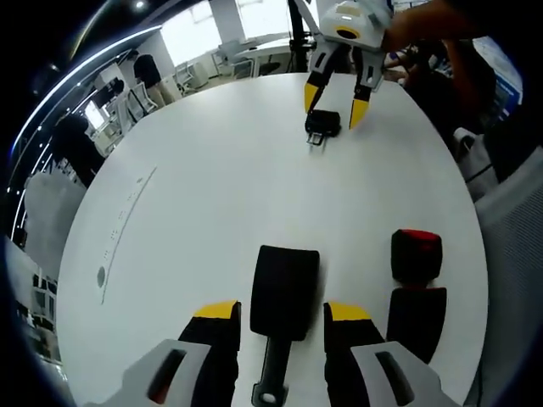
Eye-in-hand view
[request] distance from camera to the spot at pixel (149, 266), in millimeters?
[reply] The spot at pixel (149, 266) appears at a camera distance of 190 millimeters.
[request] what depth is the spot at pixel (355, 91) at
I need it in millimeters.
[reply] The spot at pixel (355, 91) lies at roughly 182 millimeters from the camera.
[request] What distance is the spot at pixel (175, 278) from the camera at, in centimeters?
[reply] Along the camera's viewing axis, the spot at pixel (175, 278) is 17.7 centimeters out.
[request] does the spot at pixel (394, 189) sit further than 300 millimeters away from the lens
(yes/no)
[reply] No
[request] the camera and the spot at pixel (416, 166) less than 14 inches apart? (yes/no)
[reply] Yes
